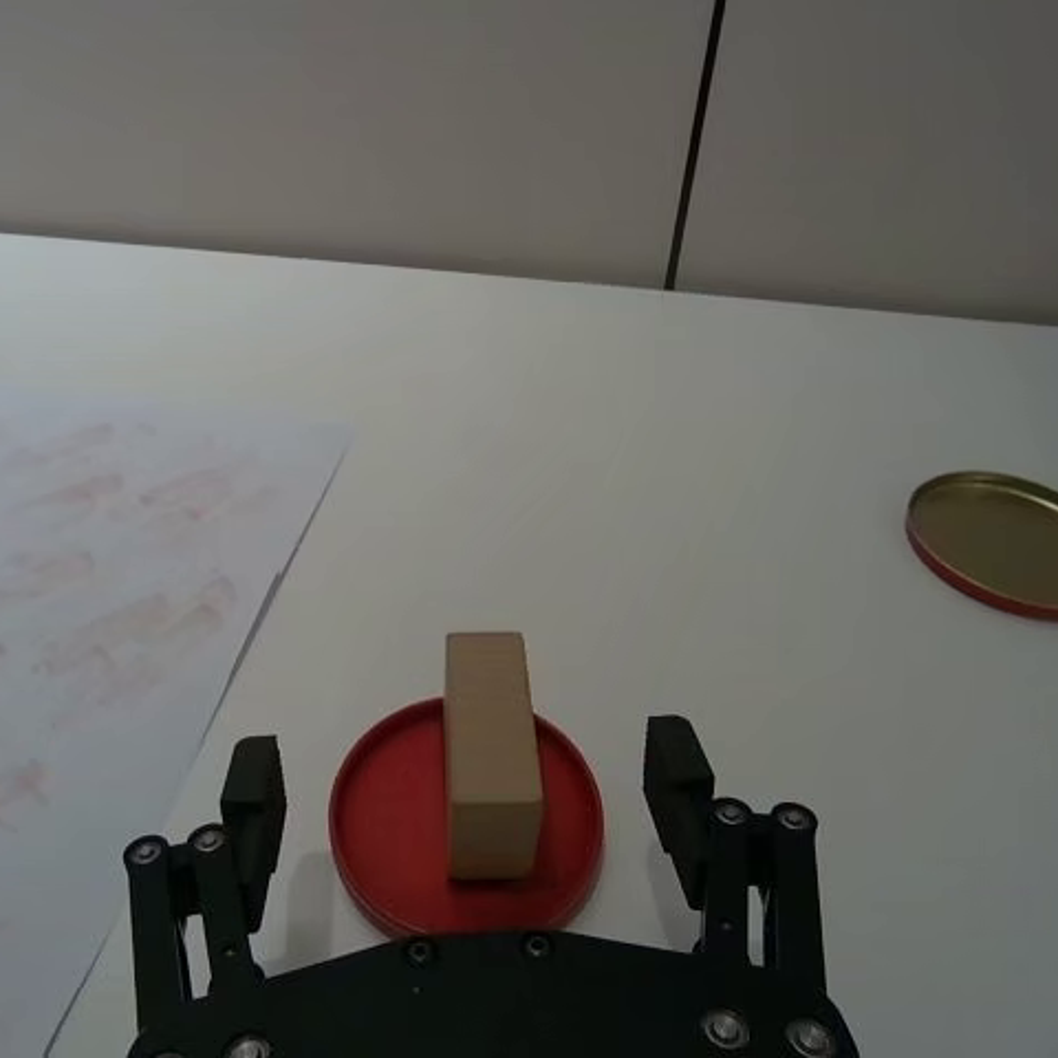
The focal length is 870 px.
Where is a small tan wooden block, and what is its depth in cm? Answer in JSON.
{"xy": [490, 726], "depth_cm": 18.2}
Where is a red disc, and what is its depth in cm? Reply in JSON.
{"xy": [386, 799], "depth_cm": 20.7}
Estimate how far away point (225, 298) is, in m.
0.400
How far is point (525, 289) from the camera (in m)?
0.406
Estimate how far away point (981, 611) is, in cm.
25.9
